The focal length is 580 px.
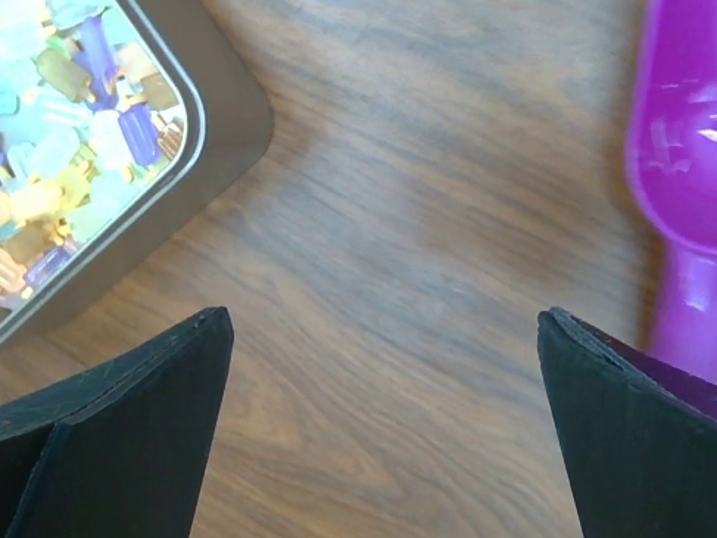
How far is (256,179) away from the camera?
0.850ft

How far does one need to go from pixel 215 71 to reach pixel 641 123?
0.498ft

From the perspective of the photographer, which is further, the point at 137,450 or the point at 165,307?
the point at 165,307

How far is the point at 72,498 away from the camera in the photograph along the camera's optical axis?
0.261 feet

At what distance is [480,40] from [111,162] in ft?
0.569

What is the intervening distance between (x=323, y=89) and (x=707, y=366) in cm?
17.8

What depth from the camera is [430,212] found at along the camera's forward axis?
0.238m

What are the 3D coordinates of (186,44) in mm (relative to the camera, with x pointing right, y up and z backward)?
(-63, 82, -211)

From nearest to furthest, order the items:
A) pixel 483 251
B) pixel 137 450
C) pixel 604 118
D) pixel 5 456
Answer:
pixel 5 456
pixel 137 450
pixel 604 118
pixel 483 251

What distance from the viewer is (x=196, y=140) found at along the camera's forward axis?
20.3cm

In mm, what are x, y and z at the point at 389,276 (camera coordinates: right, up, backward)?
(14, -3, -251)

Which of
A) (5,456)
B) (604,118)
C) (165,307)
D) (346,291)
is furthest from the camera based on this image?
(165,307)

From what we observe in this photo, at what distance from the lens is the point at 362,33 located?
0.751ft

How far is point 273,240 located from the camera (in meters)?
0.264

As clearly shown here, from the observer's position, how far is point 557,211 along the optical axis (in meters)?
0.222

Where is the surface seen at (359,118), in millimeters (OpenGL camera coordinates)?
(1, 62, -238)

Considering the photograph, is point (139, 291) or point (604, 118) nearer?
point (604, 118)

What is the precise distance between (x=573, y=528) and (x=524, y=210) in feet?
0.468

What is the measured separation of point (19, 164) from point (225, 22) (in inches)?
5.12

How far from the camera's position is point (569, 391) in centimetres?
12.5

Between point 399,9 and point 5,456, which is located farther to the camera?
point 399,9

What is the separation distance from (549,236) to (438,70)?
0.259 ft

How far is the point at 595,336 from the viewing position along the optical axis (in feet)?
0.384
